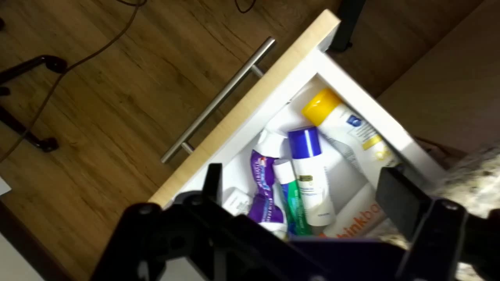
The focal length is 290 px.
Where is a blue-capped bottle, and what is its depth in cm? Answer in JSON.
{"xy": [310, 183], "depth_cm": 35.0}
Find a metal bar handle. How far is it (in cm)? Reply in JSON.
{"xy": [220, 99], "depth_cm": 33.3}
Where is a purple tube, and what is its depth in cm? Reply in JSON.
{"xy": [265, 187], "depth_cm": 37.2}
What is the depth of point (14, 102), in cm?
137.4
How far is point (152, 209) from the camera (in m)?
0.108
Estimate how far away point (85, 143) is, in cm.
133.0
